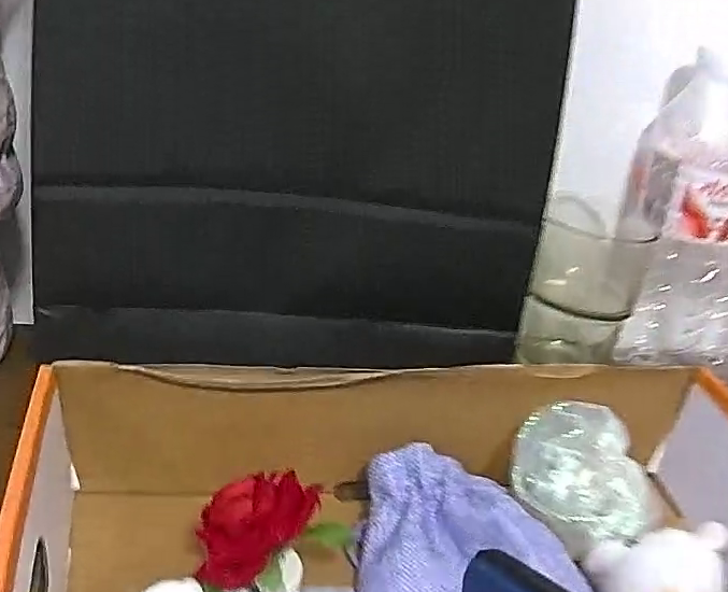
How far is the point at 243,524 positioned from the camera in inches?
11.48

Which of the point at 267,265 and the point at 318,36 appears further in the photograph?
the point at 267,265

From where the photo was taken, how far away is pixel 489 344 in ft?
1.406

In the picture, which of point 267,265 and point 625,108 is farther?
point 625,108

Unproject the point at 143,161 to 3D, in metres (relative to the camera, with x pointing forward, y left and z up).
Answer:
(0.365, 0.102, 0.064)

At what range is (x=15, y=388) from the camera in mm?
425

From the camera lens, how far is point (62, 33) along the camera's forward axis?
33.3cm

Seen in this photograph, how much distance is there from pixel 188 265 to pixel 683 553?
10.46 inches

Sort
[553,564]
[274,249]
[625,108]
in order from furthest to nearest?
[625,108] → [274,249] → [553,564]

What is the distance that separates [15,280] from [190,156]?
0.184 m

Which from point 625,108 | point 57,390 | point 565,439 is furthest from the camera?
point 625,108

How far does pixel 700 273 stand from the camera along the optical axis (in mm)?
508

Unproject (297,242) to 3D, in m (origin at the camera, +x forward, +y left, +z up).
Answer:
(0.395, 0.032, 0.026)

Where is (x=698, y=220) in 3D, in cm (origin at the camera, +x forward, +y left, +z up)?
(48.5, -21.7, 5.1)

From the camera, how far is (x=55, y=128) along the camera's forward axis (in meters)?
0.349

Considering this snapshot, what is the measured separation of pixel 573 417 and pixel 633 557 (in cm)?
7.5

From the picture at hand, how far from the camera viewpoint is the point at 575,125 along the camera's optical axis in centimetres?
51.2

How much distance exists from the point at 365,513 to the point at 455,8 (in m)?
0.239

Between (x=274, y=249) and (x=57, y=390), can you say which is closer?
(x=57, y=390)

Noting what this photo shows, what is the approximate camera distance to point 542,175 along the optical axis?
389 mm

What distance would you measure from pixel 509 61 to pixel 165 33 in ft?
0.522

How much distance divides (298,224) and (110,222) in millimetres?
91

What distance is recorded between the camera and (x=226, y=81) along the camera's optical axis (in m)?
0.358
